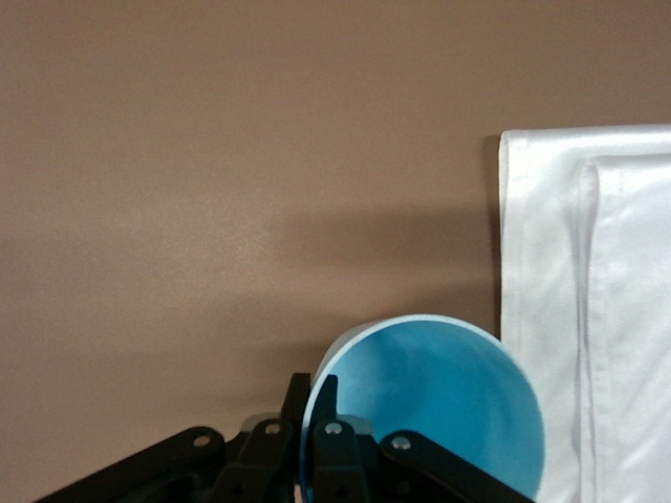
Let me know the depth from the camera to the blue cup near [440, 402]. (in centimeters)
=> About 18.5 cm from the camera.
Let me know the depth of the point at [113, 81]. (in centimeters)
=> About 22.0 cm from the camera.
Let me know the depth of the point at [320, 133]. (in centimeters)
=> About 21.9 cm from the camera.
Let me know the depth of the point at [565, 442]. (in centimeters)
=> About 22.1 cm from the camera.
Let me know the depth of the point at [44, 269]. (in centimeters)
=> About 22.3 cm from the camera.
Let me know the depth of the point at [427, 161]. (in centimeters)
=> About 21.9 cm from the camera.
